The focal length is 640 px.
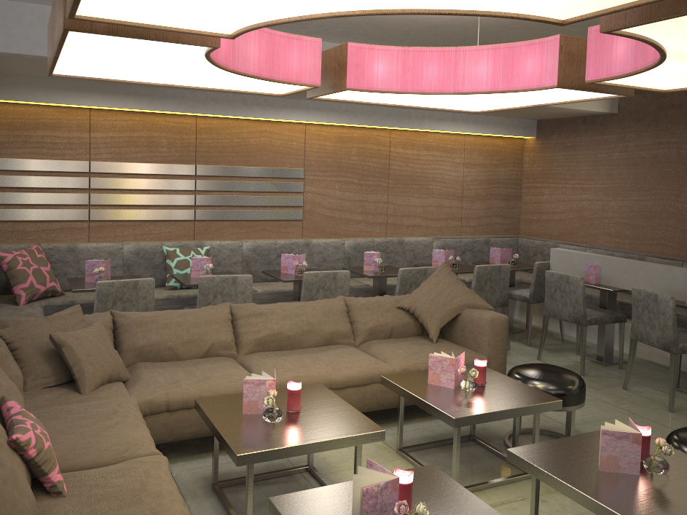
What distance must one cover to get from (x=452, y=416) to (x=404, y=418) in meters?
1.11

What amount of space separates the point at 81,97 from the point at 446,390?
3.73 metres

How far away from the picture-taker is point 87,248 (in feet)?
17.4

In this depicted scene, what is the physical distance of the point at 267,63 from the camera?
2.77 meters

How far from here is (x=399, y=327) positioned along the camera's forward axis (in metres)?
4.35

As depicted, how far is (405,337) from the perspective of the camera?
4.40 meters

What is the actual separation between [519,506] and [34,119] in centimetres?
452

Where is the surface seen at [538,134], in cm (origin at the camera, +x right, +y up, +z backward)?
(222, 140, -727)

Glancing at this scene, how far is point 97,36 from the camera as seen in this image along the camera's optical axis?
1.99m

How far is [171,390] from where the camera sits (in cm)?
327

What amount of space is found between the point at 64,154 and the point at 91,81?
0.65 metres

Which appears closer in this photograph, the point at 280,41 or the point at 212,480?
the point at 280,41

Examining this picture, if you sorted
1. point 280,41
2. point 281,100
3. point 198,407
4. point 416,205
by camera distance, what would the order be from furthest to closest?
point 416,205 → point 281,100 → point 198,407 → point 280,41

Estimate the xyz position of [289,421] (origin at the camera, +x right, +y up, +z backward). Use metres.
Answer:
(-0.24, -0.71, -2.86)

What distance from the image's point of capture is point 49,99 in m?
4.99

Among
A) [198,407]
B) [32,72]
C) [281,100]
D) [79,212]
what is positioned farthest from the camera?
[281,100]

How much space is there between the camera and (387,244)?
6600 millimetres

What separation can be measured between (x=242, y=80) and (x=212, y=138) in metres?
3.04

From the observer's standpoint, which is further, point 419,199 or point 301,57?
point 419,199

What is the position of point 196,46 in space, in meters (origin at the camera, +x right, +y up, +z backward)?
(-0.49, 0.71, -2.11)

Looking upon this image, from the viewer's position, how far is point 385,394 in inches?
150

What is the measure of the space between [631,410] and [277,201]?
3469 millimetres
